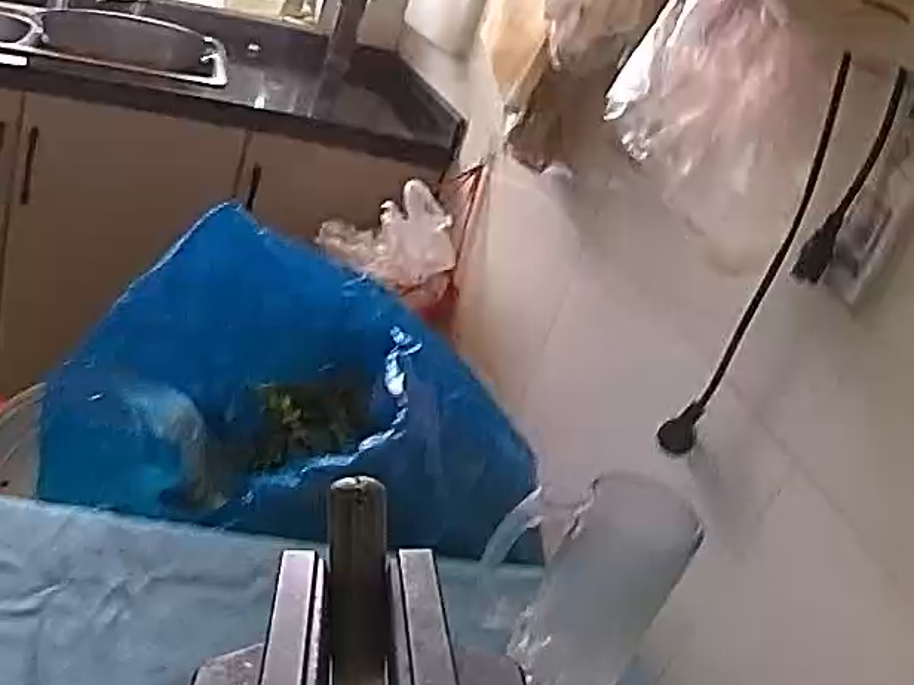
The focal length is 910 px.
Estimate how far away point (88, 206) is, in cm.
144.7
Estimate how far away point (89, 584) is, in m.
0.554
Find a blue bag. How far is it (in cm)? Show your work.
Position in the image: (279, 412)
Edge pixels: (76, 344), (507, 412)
Apparent size = √((507 - 76)² + (412 - 344)²) = 436 px
Real size ≈ 42.0 cm
Depth = focal length · real size / apparent size = 910 · 42.0 / 436 = 87.7 cm
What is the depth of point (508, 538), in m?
0.564
